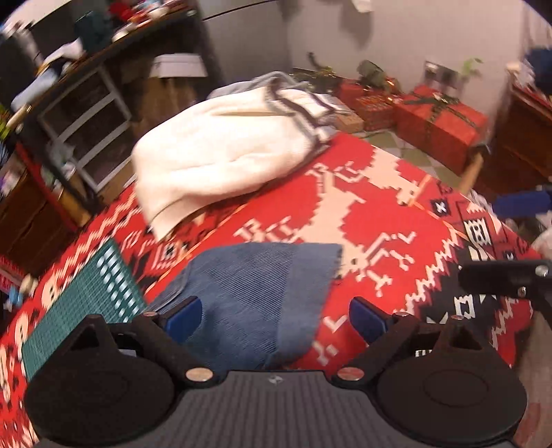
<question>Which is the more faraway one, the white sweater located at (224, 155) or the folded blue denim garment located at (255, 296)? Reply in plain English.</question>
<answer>The white sweater, by depth.</answer>
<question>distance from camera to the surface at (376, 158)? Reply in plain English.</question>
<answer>Somewhere near 30 cm.</answer>
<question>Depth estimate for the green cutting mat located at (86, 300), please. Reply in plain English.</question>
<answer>It's about 28 cm away.</answer>
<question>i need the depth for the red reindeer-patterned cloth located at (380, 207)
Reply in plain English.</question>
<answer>Somewhere near 26 cm.</answer>
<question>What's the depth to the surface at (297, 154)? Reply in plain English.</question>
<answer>Roughly 28 cm from the viewpoint.</answer>
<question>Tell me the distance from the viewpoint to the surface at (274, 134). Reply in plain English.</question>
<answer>Looks like 28 cm.</answer>
